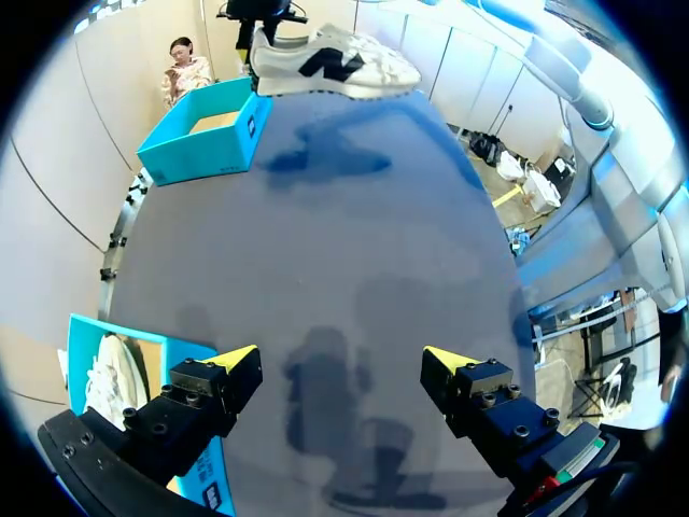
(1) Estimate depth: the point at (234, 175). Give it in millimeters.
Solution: 486
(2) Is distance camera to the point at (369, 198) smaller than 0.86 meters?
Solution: yes
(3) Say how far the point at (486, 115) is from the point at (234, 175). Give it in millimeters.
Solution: 2540
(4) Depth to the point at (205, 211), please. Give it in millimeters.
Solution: 436
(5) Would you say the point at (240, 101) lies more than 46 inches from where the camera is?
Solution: no
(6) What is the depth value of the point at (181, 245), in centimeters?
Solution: 39.7
